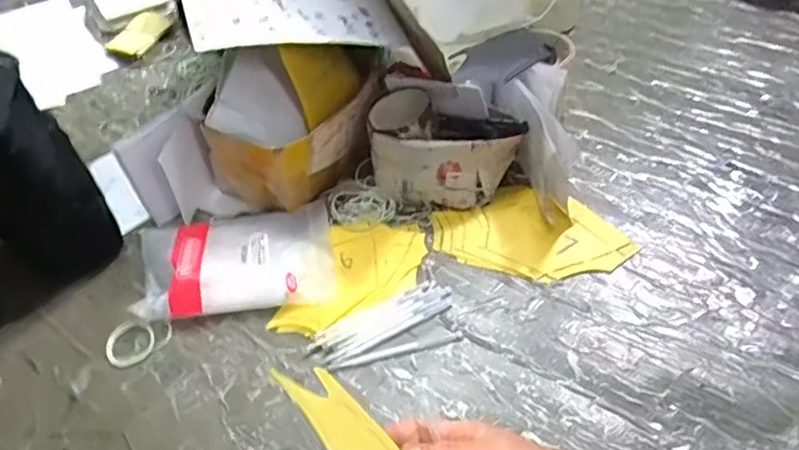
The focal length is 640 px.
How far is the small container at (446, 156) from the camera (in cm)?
62.6
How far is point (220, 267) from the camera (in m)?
0.568
